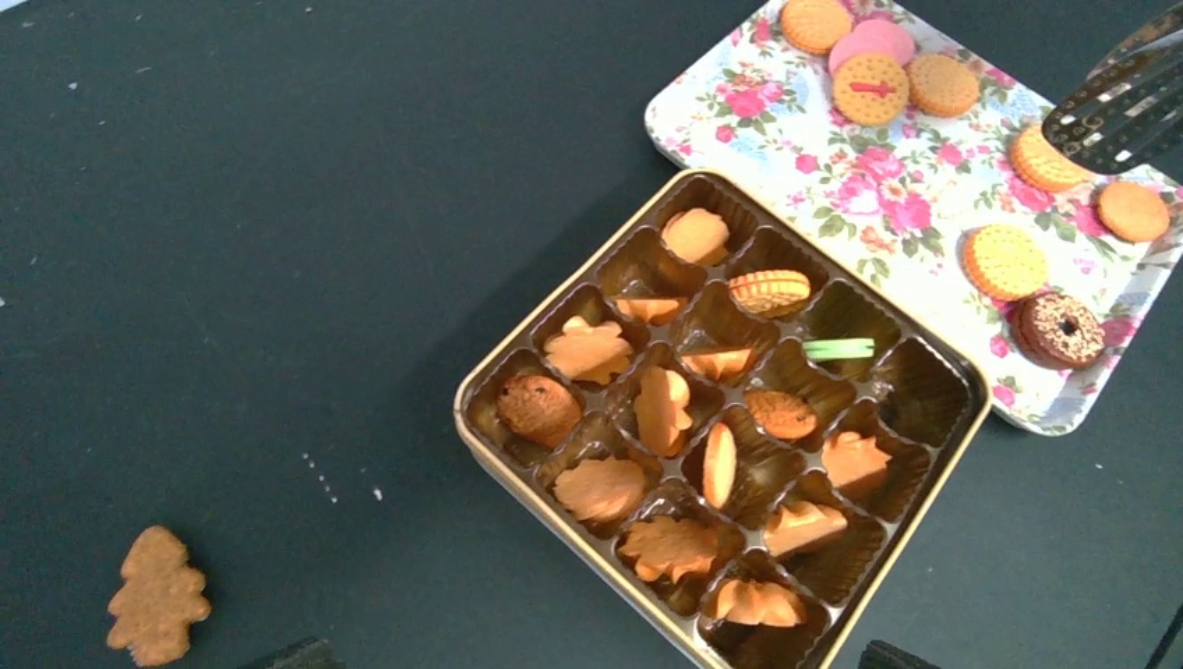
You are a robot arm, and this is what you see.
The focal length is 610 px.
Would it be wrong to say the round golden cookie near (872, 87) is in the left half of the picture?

Yes.

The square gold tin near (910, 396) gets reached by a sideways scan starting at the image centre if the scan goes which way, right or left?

Right.

